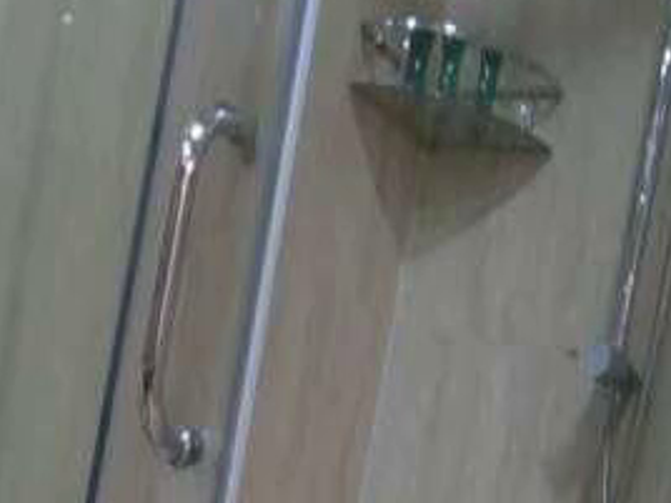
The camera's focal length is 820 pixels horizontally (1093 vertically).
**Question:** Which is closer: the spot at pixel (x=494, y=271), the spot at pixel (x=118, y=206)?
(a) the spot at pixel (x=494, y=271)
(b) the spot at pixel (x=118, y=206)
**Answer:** (b) the spot at pixel (x=118, y=206)

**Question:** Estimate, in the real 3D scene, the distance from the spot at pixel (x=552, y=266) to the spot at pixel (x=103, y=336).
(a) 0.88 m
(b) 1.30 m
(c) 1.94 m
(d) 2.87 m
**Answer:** (a) 0.88 m

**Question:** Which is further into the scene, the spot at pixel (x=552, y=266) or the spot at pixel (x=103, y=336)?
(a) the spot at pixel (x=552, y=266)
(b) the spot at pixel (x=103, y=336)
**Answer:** (a) the spot at pixel (x=552, y=266)

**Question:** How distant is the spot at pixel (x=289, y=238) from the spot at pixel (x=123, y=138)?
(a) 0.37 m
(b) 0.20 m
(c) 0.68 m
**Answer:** (c) 0.68 m

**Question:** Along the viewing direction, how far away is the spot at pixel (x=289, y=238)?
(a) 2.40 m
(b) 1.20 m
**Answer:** (b) 1.20 m

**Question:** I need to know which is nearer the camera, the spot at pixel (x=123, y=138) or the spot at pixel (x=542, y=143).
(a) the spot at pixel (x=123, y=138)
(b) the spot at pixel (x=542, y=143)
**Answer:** (a) the spot at pixel (x=123, y=138)

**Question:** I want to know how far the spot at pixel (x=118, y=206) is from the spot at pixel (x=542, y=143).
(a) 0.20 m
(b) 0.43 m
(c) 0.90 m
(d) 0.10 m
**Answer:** (c) 0.90 m

